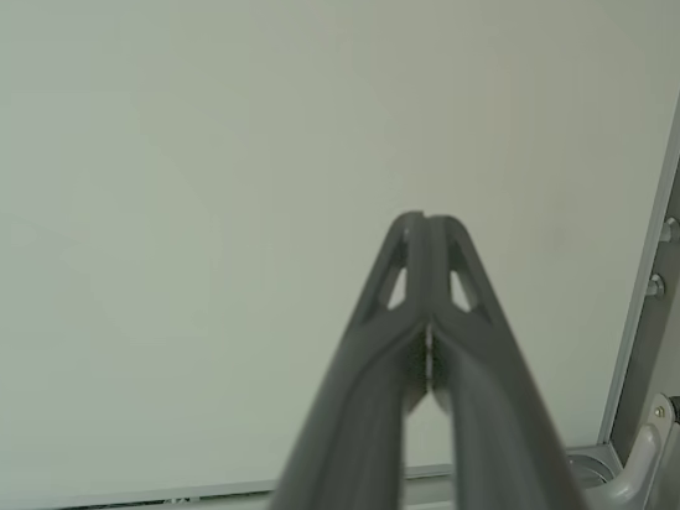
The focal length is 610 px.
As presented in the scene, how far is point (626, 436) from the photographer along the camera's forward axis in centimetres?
102.2

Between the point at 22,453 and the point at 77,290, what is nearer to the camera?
the point at 77,290

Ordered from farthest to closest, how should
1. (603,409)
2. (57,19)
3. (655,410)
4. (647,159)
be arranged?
1. (603,409)
2. (655,410)
3. (647,159)
4. (57,19)

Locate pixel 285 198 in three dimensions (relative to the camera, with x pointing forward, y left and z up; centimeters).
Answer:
(76.7, 6.8, 7.1)

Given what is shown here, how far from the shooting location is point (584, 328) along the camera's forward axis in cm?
89.2

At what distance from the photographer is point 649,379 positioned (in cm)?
96.8

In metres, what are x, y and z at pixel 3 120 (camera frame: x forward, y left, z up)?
(0.699, 0.371, 0.149)

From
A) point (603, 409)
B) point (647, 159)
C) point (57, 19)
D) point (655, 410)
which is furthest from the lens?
point (603, 409)

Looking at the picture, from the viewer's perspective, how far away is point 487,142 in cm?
73.0

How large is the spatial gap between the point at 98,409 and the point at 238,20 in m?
0.61

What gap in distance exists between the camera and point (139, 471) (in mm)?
1017

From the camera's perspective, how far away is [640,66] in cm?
67.6

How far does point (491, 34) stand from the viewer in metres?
0.66

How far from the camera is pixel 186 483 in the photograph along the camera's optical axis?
1033 mm

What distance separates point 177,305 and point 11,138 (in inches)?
11.09

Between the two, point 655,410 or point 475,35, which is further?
point 655,410

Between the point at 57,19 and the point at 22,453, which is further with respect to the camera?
the point at 22,453

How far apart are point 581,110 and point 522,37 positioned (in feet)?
0.40

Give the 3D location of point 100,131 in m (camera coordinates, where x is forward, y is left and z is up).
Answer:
(0.712, 0.270, 0.141)

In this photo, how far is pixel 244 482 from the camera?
1031mm

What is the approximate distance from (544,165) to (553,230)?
0.10 m

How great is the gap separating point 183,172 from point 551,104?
17.73 inches

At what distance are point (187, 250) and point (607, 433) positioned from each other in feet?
2.50
